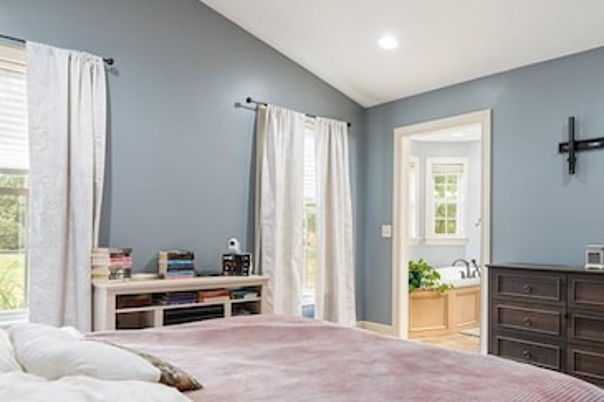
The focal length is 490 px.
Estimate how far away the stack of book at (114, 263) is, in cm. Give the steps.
Edge pixels: (91, 263), (132, 263)
Real span ≈ 29.6 cm
Apparent span = 132 − 91 = 41 px
Distance = focal length × real span ÷ apparent span = 490 × 29.6 ÷ 41 = 353.8 cm
